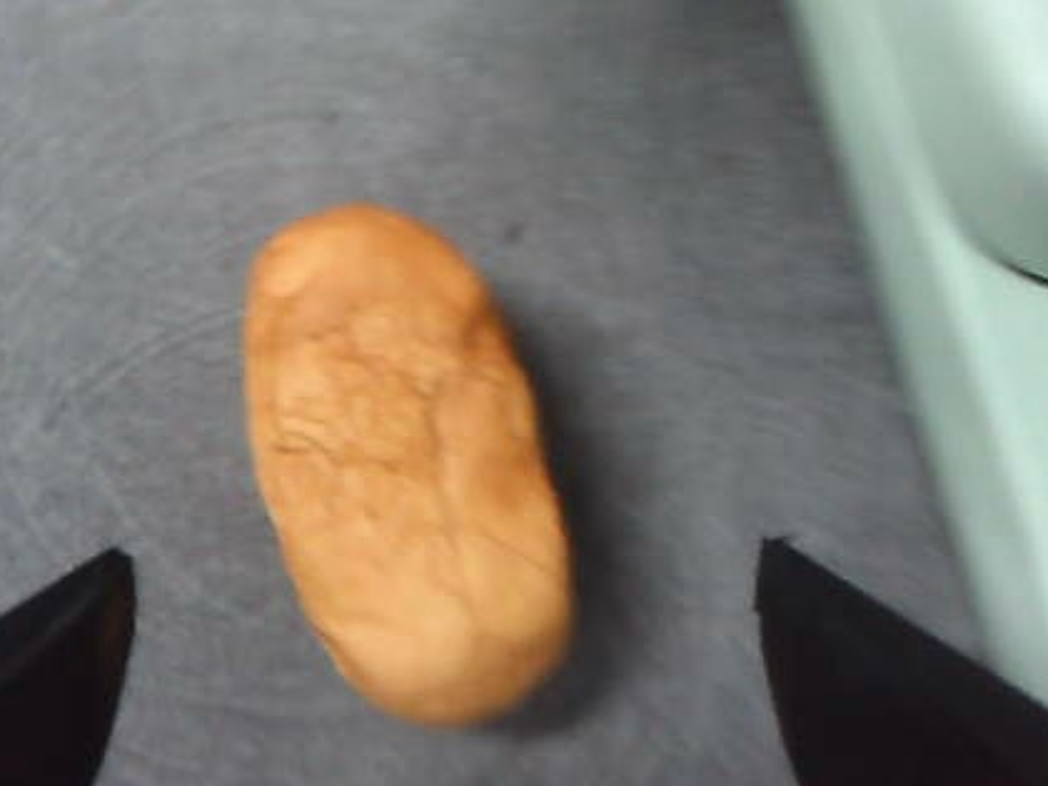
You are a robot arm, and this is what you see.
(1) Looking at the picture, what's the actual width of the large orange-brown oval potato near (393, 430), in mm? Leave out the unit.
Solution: 47
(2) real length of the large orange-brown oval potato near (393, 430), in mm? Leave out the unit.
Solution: 90
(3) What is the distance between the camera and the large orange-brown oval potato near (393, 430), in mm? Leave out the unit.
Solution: 187
